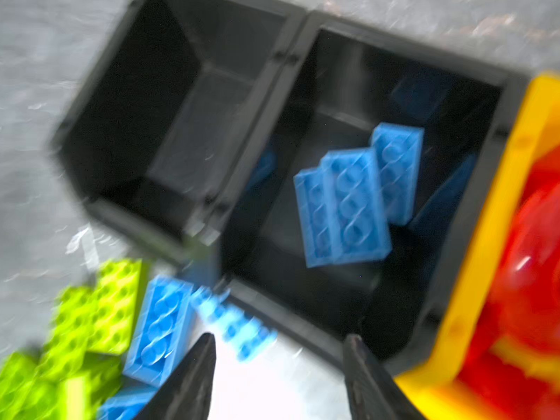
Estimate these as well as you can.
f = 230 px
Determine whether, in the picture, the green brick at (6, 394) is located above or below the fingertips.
Below.
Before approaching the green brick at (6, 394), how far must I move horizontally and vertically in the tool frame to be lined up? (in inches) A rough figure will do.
Left: 9 inches; down: 5 inches.
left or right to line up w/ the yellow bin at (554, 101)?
Right.
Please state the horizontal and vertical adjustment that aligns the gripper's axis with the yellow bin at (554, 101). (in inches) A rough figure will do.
Right: 5 inches; up: 3 inches.
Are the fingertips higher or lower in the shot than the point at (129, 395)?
Higher.
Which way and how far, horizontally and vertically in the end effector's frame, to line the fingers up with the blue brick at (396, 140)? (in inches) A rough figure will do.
Right: 3 inches; up: 2 inches.
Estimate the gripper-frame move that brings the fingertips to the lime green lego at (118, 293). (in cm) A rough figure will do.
Left: 13 centimeters; down: 5 centimeters; forward: 8 centimeters.
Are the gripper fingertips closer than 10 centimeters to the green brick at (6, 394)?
Nope.
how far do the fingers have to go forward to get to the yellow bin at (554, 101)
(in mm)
About 58 millimeters.
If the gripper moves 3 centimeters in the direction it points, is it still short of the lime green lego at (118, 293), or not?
Yep.
